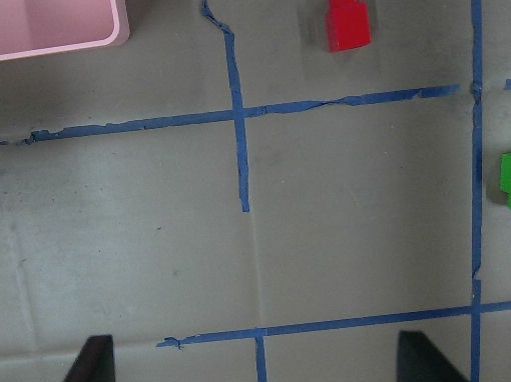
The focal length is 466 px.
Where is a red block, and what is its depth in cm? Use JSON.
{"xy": [347, 19], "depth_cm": 41.8}
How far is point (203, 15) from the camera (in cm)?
44.5
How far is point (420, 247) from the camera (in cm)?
49.4
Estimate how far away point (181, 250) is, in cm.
49.2
